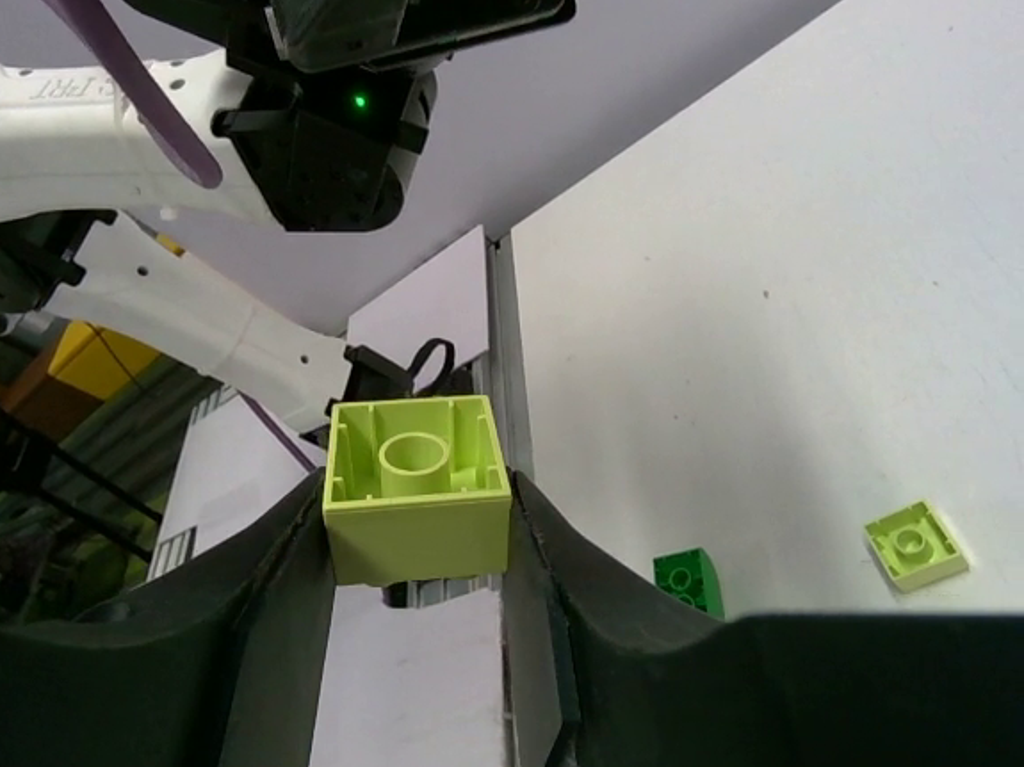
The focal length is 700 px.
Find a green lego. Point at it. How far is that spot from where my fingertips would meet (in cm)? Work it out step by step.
Where the fingertips would meet: at (425, 483), depth ≈ 14.9 cm
Green lego: at (914, 547), depth ≈ 33.6 cm
Forward = object depth − fingertip depth = 33.6 − 14.9 = 18.7 cm
Right of the fingertips ≈ 23.0 cm
Down from the fingertips ≈ 5.2 cm
Total distance = √(forward² + right² + down²) = √(18.7² + 23.0² + 5.2²) = 30.1 cm
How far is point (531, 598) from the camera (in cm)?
9.7
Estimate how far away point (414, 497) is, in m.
0.119
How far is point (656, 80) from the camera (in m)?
0.659
